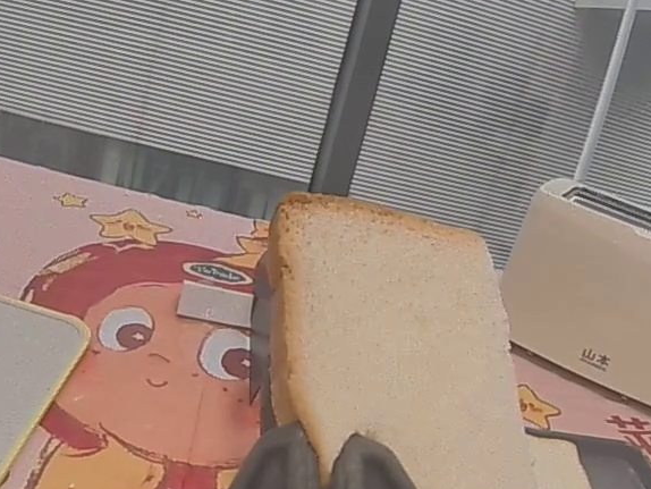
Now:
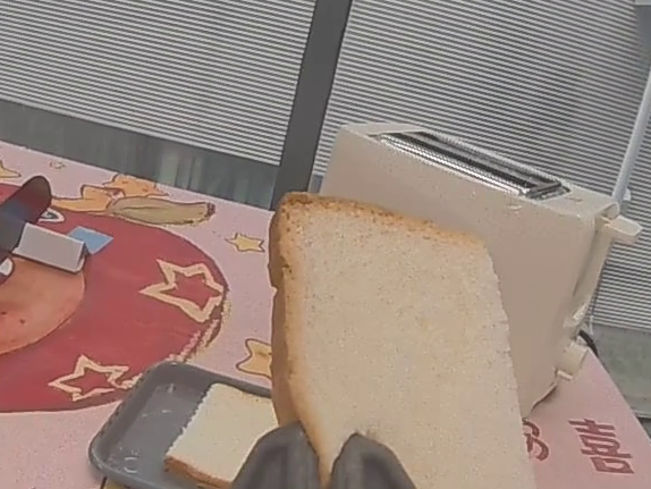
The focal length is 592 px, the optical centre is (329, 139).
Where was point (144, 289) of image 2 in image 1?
hidden
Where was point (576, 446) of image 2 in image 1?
out of view
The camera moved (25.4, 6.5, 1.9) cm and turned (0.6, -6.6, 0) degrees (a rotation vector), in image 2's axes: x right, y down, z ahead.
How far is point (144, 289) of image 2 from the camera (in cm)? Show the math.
Same point in image 1: hidden, so can't triangulate
Estimated depth ~ 47.3 cm
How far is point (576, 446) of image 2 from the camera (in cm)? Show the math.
Same point in image 1: out of view, so can't triangulate
Estimated depth ~ 38.7 cm
